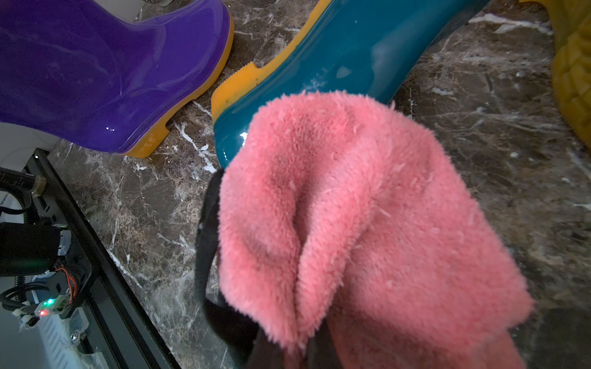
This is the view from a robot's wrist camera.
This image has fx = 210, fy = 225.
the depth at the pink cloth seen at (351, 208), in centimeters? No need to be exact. about 7 centimeters
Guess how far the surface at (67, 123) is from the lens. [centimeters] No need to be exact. about 23 centimeters
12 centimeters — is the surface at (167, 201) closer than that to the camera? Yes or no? no
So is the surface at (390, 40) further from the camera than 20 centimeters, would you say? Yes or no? no
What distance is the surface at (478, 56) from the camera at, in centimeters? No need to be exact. about 17 centimeters
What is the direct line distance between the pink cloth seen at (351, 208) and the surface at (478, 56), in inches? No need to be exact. about 8 inches
